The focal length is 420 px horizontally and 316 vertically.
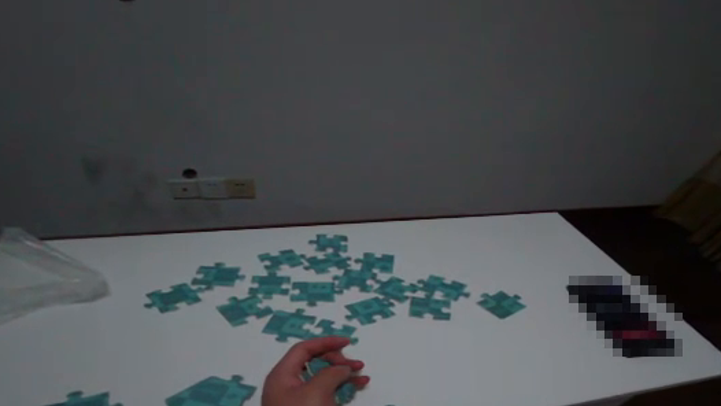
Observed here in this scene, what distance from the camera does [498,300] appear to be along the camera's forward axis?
52.4cm

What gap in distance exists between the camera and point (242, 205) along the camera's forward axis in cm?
155.9

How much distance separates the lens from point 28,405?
1.182ft

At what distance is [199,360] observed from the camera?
414mm

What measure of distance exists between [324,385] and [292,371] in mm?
39

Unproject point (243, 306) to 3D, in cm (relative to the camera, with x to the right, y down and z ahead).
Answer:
(-14.3, 15.9, 50.2)

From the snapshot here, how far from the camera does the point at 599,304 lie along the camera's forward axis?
0.51 metres

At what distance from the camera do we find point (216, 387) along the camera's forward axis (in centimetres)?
37.5

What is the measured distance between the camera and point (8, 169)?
4.428 feet

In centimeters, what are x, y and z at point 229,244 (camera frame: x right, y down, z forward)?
(-18.2, 7.6, 61.4)

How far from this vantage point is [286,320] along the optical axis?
1.569 ft

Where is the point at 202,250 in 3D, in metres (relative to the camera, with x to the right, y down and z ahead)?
(-0.214, 0.084, 0.599)

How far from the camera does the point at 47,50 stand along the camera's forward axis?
1442 mm
